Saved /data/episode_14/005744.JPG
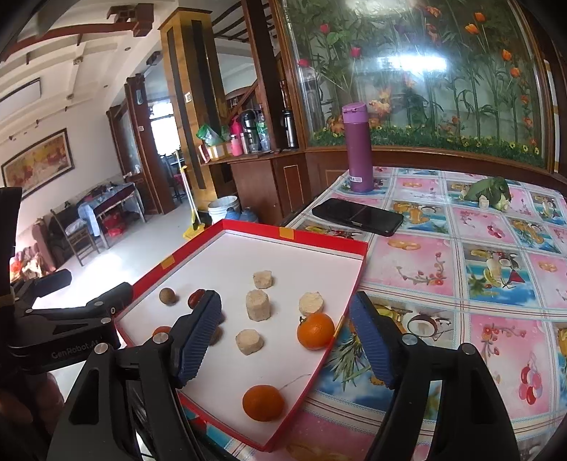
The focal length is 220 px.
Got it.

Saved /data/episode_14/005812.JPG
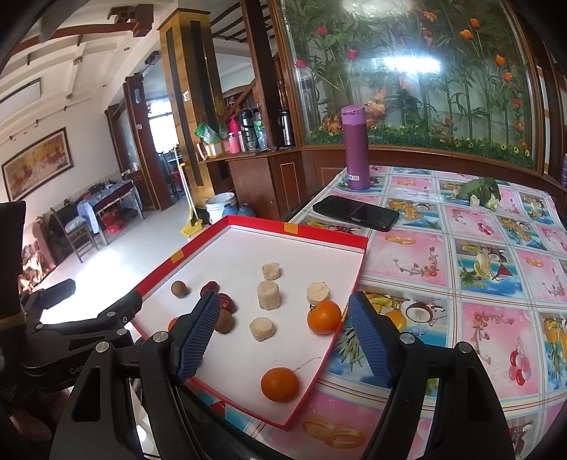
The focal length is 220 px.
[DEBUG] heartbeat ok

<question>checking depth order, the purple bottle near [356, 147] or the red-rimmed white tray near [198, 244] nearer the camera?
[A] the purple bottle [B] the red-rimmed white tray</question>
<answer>[B]</answer>
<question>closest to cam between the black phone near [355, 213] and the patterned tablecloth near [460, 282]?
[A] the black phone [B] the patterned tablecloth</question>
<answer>[B]</answer>
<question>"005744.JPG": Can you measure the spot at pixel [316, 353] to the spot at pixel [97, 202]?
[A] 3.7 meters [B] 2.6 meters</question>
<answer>[A]</answer>
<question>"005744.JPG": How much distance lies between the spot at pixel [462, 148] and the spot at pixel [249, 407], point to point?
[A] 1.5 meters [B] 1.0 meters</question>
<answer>[A]</answer>
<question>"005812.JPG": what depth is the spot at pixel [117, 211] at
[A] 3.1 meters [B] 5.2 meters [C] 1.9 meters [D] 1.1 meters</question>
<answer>[A]</answer>
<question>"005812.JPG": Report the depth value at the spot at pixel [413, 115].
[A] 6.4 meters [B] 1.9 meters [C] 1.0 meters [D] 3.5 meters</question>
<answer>[C]</answer>
